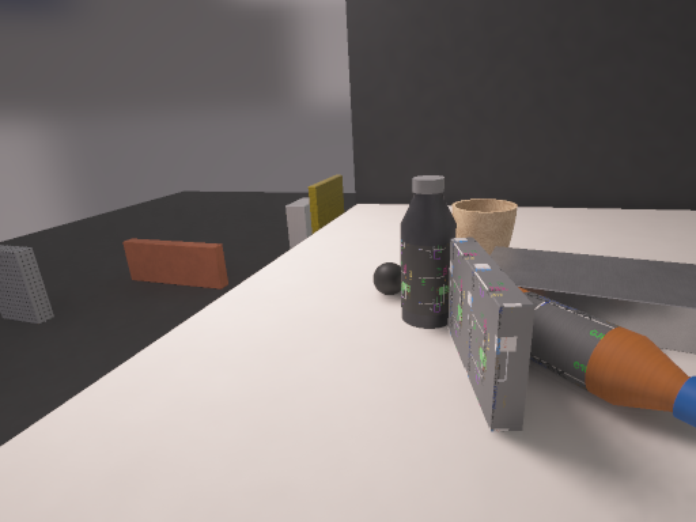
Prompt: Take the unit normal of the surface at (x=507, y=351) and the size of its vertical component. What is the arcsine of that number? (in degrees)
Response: approximately 0 deg

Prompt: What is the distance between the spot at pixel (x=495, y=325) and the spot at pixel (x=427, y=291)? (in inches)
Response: approximately 6 inches

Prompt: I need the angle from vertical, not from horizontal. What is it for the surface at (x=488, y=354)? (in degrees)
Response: approximately 0 deg

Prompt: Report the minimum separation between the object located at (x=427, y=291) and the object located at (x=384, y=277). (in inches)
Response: approximately 1 inch

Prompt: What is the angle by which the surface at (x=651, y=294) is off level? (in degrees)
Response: approximately 0 deg

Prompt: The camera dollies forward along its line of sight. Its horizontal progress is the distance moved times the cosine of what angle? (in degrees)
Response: approximately 20 deg

